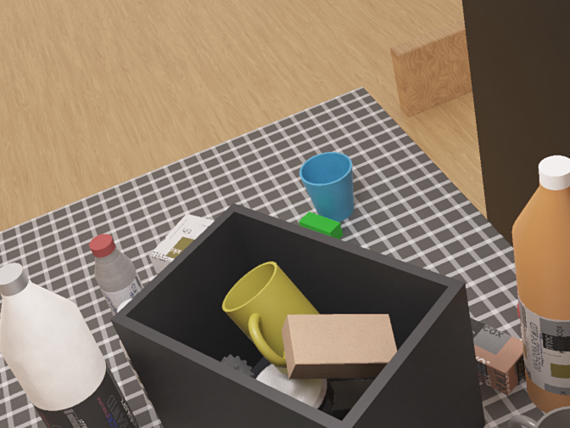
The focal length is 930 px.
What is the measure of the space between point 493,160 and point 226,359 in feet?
2.942

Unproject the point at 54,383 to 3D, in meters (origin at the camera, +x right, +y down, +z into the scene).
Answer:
(-0.233, 0.171, 0.936)

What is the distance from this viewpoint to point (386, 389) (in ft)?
2.659

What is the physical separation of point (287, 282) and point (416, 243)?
0.383 m

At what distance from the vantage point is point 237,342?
3.645 feet

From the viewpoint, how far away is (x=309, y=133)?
1.520 meters

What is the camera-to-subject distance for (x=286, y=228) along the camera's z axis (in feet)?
3.277

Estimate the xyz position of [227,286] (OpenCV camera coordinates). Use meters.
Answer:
(-0.066, 0.084, 1.069)

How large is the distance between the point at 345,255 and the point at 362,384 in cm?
14.1

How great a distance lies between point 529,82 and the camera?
1.461 metres

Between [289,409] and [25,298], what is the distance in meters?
0.287

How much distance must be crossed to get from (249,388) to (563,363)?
1.087ft

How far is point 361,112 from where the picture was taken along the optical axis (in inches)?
60.36

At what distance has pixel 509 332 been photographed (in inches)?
43.56

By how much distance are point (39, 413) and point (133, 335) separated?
0.474 ft

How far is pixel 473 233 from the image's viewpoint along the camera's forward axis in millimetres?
1250

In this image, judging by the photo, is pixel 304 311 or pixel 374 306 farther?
pixel 374 306

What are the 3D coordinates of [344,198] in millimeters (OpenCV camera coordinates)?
(84, -22, 1306)

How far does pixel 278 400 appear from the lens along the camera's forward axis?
0.820m
